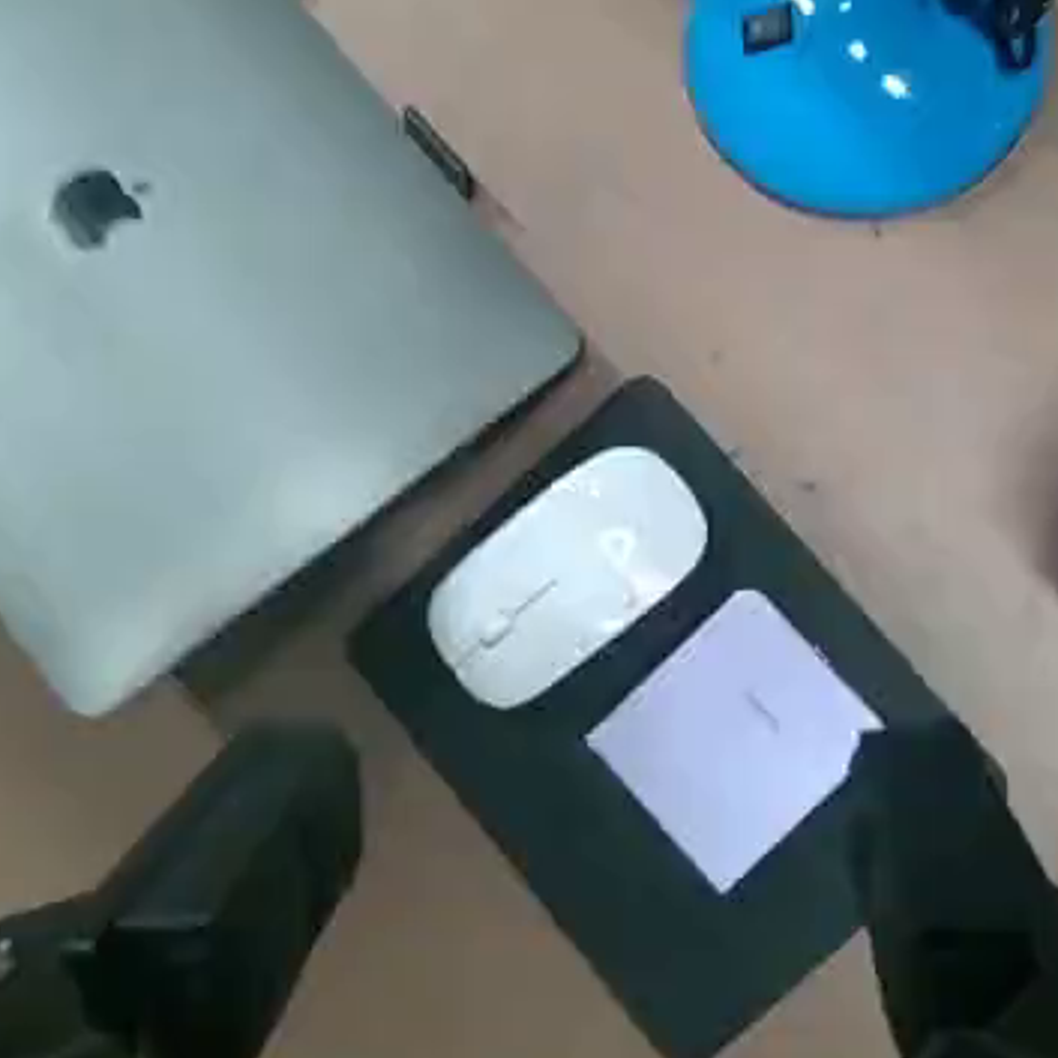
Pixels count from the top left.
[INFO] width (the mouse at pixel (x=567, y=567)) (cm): 5.9
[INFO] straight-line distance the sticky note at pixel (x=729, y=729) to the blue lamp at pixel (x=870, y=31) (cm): 26.8
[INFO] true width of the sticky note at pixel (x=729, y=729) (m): 0.086
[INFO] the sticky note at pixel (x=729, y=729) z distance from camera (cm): 43.2
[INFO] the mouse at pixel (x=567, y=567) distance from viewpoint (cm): 42.2
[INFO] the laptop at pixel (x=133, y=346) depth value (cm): 40.7
